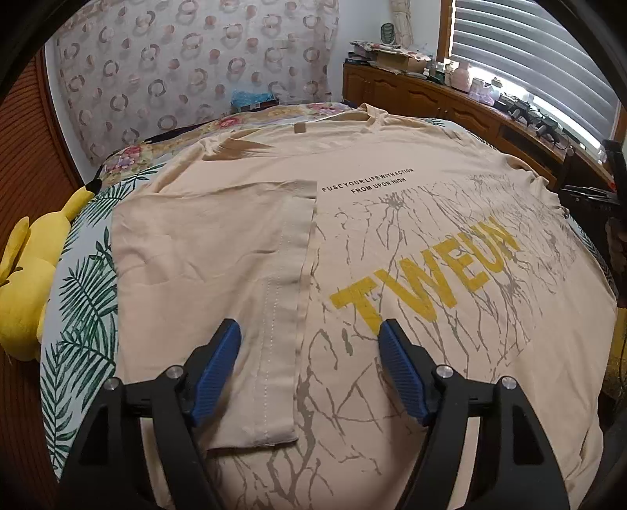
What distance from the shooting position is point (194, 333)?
11.9 cm

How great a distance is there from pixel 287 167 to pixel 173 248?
130 millimetres

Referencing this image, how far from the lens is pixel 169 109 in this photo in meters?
1.344

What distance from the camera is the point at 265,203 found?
0.605 feet

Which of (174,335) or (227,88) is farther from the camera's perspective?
(227,88)

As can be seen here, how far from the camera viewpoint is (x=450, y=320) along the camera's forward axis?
0.123 m

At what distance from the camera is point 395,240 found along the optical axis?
6.38 inches

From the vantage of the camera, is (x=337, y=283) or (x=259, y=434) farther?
(x=337, y=283)

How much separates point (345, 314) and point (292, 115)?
1264 millimetres

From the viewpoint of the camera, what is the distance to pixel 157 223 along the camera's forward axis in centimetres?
16.8

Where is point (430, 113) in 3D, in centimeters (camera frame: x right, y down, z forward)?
(76.7, -95.3, 120.3)

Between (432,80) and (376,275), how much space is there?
6.170ft

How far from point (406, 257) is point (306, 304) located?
0.074 metres

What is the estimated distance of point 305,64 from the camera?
4.982ft

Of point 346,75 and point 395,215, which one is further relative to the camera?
point 346,75

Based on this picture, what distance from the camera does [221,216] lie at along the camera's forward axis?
0.179 metres

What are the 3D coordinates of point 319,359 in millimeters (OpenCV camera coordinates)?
(4, 49, 113)

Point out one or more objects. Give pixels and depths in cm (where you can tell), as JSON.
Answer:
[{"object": "yellow plush toy", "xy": [24, 291]}, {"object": "beige T-shirt", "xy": [392, 219], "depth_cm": 17.6}]
